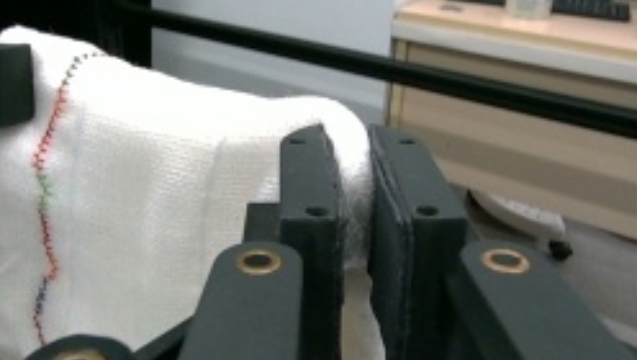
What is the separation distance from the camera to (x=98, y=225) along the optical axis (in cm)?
15.4

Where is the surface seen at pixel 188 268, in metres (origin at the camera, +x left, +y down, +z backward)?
(0.031, 0.021, -0.133)

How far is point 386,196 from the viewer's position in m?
0.088

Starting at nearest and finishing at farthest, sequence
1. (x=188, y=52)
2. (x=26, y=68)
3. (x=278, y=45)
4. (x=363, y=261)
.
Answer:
(x=363, y=261) → (x=26, y=68) → (x=278, y=45) → (x=188, y=52)

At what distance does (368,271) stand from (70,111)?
105 millimetres

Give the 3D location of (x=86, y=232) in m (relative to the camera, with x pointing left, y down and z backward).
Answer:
(0.066, 0.015, -0.158)

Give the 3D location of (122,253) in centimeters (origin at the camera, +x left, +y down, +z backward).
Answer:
(5.3, 2.0, -15.1)

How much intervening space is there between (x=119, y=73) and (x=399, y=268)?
0.379 ft

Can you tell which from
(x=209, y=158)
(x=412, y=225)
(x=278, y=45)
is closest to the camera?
(x=412, y=225)

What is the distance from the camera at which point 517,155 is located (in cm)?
134.2

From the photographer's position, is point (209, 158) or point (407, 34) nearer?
point (209, 158)

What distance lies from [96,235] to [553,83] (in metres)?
1.193

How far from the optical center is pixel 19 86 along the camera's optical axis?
0.511ft

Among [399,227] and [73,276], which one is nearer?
[399,227]

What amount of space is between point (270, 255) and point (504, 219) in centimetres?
182.8

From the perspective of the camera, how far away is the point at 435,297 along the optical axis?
81 millimetres

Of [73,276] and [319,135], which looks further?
[73,276]

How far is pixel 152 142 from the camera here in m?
0.137

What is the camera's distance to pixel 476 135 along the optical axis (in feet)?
4.520

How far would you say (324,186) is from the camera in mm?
84

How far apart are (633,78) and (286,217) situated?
1205 mm

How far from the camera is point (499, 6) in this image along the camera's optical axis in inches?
54.81
